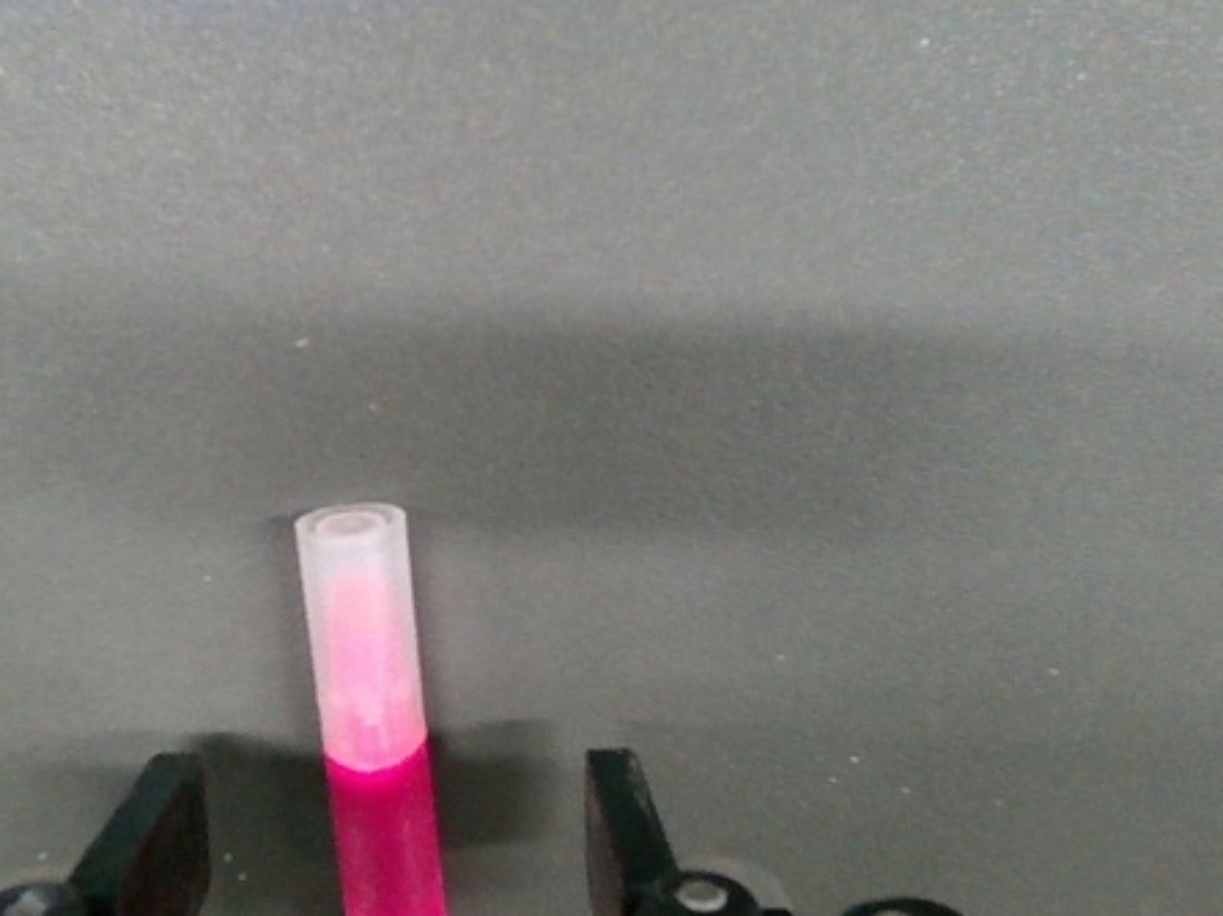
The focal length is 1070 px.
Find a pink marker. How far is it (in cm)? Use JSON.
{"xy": [355, 560], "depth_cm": 14.6}
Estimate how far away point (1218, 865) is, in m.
0.179
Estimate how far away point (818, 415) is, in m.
0.154
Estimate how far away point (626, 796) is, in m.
0.141
